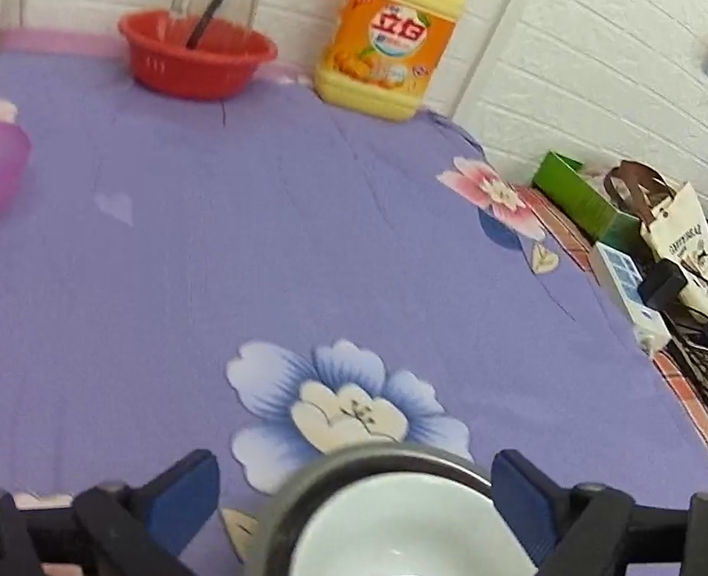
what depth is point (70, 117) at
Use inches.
17
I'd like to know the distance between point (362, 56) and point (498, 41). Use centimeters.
27
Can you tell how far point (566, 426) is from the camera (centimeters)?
35
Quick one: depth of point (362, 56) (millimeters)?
633
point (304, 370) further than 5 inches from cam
yes
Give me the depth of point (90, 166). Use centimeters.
40
